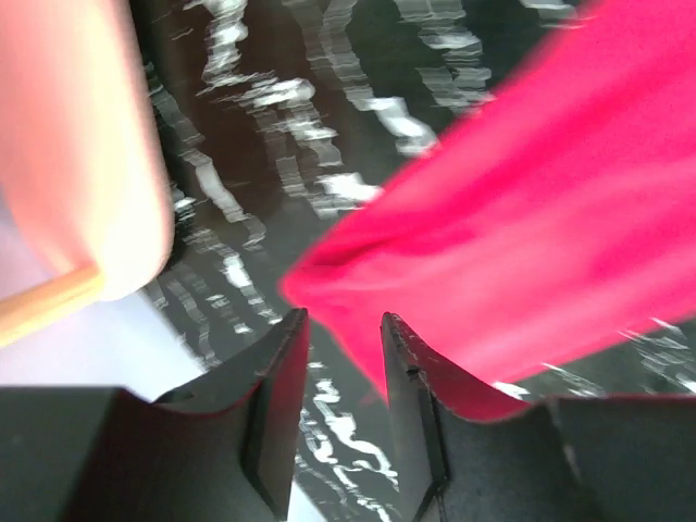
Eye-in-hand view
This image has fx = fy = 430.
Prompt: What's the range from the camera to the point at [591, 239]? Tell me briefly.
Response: Maybe 23 cm.

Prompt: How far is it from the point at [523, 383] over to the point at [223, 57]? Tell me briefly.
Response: Close to 29 cm.

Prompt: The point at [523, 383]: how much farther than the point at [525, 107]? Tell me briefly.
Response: The point at [523, 383] is farther by 6 cm.

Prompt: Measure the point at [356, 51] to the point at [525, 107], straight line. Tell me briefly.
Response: About 10 cm, straight-line.

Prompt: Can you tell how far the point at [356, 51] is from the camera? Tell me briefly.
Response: Looks like 24 cm.

